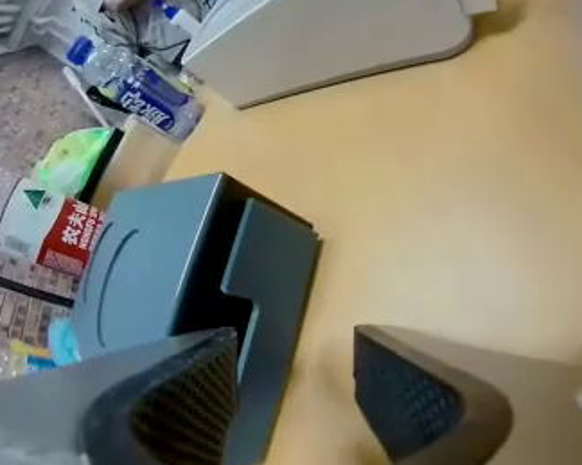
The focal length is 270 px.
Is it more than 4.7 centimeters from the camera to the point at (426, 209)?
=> yes
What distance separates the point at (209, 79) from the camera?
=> Around 22.0 centimeters.
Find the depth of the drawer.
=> It's about 12.6 centimeters away.
